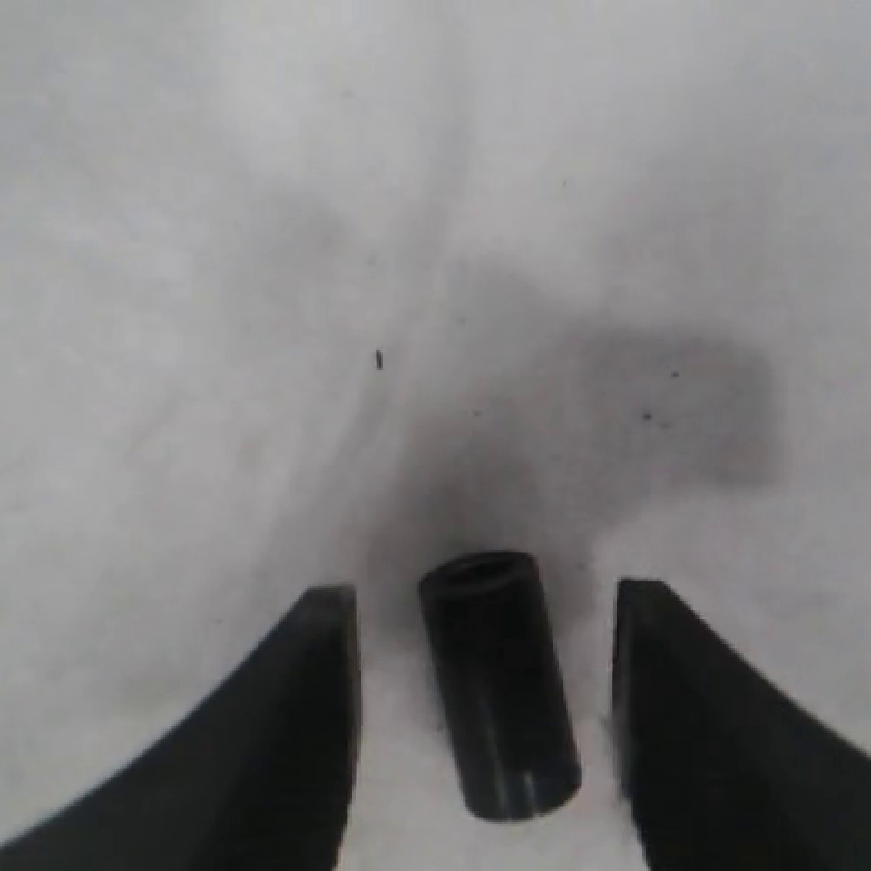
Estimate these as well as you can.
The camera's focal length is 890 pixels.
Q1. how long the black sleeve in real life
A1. 37 millimetres

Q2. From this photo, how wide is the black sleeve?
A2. 17 millimetres

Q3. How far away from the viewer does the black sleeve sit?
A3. 122 millimetres

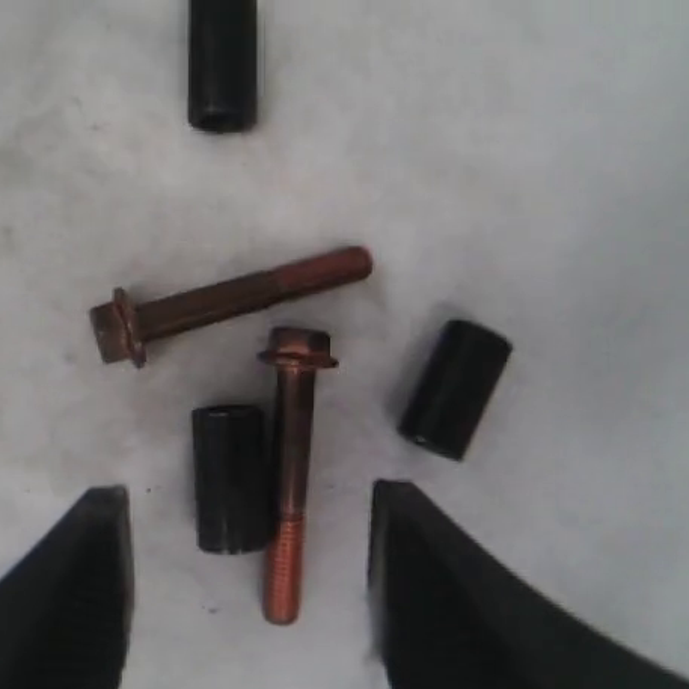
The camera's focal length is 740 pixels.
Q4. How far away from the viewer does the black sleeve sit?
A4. 189 millimetres

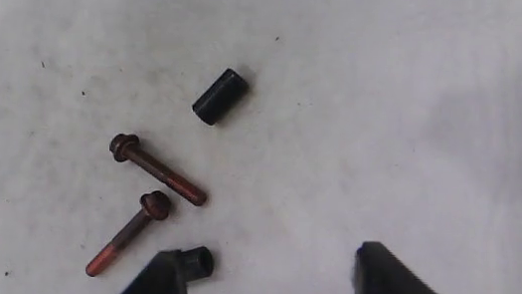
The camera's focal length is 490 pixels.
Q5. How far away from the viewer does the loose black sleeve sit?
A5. 286 millimetres

